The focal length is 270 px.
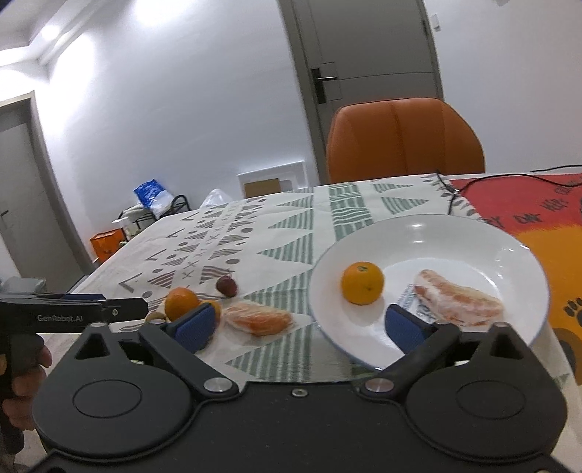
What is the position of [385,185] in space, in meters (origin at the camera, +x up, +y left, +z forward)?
(0.097, -0.178, 0.493)

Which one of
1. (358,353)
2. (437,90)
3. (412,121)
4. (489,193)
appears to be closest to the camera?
(358,353)

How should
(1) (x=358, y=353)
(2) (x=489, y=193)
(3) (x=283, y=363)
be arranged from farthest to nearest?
1. (2) (x=489, y=193)
2. (3) (x=283, y=363)
3. (1) (x=358, y=353)

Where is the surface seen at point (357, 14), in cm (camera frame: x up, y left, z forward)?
(134.1, -38.5, 122.5)

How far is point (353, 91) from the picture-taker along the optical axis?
146.8cm

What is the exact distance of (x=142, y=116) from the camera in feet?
5.647

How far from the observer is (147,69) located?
1.539 metres

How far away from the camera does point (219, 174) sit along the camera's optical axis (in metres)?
1.858

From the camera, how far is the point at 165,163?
187.6 centimetres

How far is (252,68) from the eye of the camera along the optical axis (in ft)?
4.884

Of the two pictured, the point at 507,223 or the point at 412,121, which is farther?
the point at 412,121

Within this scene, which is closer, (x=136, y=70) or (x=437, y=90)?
(x=437, y=90)

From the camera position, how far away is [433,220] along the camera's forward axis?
27.2 cm

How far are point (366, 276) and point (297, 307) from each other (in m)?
0.077

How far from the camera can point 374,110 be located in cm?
73.3

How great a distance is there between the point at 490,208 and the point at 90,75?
8.934ft

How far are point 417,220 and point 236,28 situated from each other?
1.770m

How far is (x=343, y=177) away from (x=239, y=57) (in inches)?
52.20

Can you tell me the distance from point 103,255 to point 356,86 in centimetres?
259.0

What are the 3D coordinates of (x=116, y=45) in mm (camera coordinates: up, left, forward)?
(1516, 1401, 1444)

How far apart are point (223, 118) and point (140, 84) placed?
0.772 m

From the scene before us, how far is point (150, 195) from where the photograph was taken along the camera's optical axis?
1.837m

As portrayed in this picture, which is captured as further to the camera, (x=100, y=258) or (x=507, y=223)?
(x=100, y=258)
